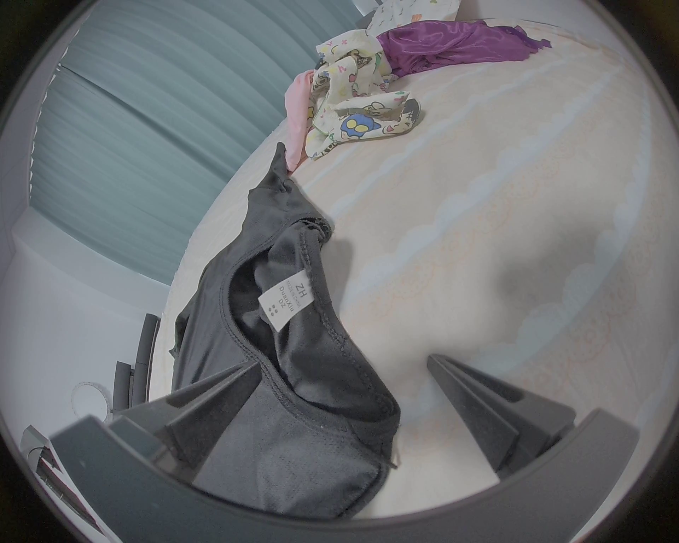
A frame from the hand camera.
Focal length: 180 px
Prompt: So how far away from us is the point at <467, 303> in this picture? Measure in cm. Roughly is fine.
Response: 7 cm

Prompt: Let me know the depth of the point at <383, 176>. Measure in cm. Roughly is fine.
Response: 14 cm

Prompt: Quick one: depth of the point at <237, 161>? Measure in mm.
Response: 1200 mm

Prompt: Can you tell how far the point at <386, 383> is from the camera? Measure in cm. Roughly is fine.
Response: 8 cm

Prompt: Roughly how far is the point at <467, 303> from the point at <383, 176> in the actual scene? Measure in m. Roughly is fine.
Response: 0.12 m

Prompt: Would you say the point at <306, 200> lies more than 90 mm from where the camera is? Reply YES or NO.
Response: YES

